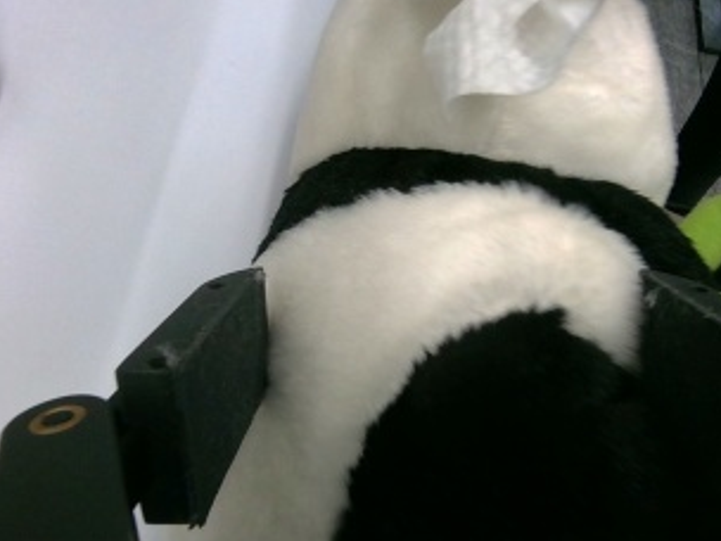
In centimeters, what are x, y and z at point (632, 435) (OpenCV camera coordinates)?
(4.2, 2.5, 7.6)

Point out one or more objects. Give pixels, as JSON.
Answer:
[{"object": "wipe", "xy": [506, 34]}]

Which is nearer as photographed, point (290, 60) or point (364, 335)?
point (364, 335)

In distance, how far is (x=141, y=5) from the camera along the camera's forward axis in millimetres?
267

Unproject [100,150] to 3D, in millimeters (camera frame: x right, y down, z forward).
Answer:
(-117, -54, 241)

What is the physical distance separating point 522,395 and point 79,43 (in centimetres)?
27.4

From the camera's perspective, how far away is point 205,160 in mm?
240

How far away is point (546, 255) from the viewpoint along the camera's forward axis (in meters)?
0.093

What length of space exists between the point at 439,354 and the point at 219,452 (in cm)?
3.8

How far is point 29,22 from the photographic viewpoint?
0.262 metres

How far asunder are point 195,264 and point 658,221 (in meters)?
0.179

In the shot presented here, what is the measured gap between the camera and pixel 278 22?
0.872 feet

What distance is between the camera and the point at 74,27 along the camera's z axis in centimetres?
26.2

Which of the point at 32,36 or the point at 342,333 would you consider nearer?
the point at 342,333

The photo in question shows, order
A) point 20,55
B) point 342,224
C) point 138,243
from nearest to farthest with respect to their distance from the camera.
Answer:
point 342,224, point 138,243, point 20,55

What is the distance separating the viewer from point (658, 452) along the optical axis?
0.075 meters

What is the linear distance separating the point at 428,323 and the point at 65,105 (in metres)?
0.235

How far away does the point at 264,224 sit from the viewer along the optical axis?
0.231m
